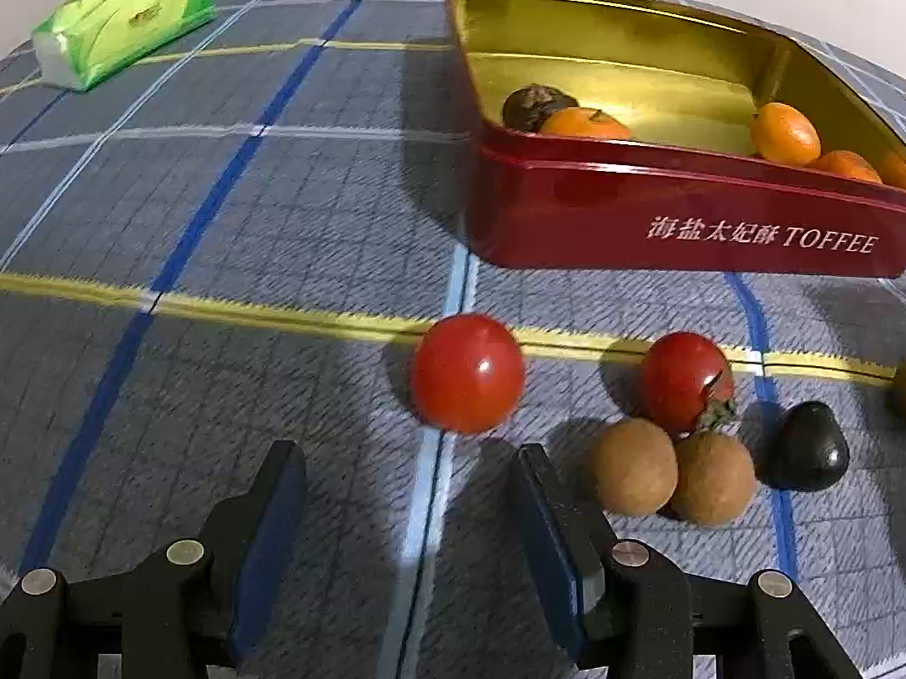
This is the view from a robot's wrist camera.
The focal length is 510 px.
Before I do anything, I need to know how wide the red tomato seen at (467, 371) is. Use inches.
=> 1.1 in
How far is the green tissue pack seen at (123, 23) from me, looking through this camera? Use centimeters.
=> 28.5 cm
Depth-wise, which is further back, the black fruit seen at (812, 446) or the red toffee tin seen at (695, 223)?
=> The red toffee tin
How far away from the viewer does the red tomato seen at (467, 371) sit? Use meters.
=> 0.118 m
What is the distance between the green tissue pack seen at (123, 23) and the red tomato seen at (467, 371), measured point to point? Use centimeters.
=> 35.6 cm
